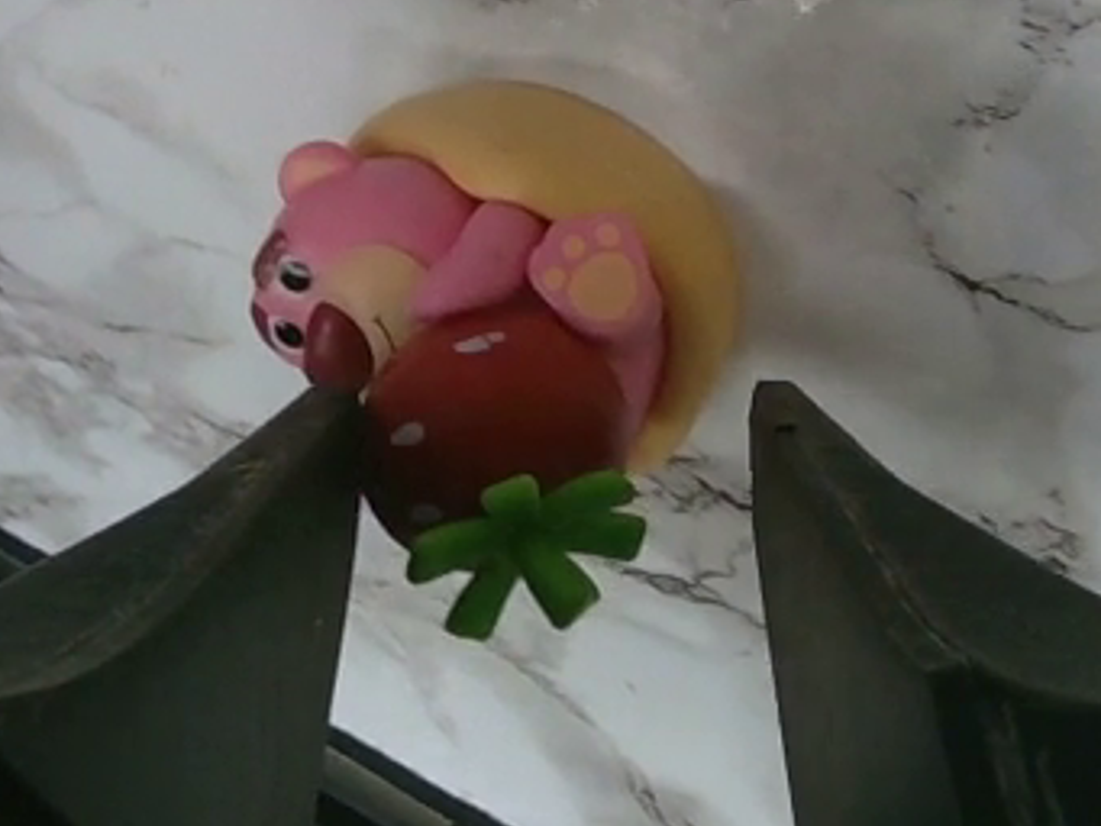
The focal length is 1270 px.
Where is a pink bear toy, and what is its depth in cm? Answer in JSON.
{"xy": [379, 253], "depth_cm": 15.2}
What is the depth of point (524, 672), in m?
0.223
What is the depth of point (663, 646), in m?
0.204
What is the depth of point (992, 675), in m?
0.065
